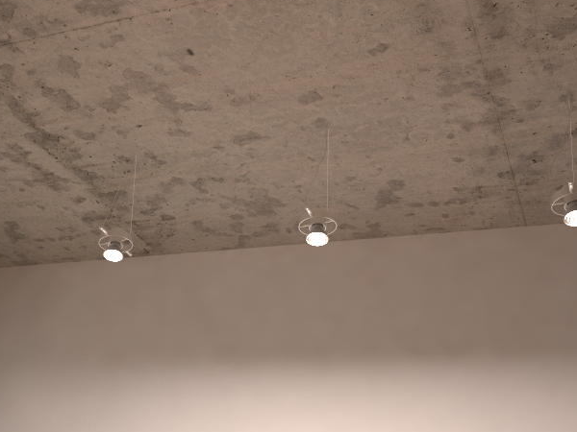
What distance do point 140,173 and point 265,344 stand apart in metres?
0.94

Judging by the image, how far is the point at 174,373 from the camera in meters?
3.86

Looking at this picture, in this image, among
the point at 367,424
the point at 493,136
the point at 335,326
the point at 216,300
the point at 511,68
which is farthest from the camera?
the point at 216,300

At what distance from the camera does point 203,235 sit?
4.00 meters

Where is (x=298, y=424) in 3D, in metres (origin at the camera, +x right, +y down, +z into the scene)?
(0.04, 0.87, 3.52)

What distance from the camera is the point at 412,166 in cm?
331

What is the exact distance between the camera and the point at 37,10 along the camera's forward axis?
274 cm

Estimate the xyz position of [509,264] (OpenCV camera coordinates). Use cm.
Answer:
(90, 20, 356)

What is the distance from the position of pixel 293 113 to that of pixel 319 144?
21cm

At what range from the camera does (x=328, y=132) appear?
3.14m

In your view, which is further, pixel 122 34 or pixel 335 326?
pixel 335 326

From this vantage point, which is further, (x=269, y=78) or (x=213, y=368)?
(x=213, y=368)

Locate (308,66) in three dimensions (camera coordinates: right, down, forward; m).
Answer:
(0.06, -0.49, 2.85)

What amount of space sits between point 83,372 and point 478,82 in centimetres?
234

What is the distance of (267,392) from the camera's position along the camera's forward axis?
3.64 metres

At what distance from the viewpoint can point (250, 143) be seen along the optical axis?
3284 mm

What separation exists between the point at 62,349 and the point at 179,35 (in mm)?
2027

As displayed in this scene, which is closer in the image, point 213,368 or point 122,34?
point 122,34

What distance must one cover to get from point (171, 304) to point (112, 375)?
443 millimetres

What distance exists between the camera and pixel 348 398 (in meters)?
3.50

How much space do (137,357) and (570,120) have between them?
222 centimetres

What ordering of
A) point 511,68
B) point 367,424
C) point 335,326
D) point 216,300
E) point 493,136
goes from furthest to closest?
1. point 216,300
2. point 335,326
3. point 367,424
4. point 493,136
5. point 511,68

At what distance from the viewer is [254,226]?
386 cm
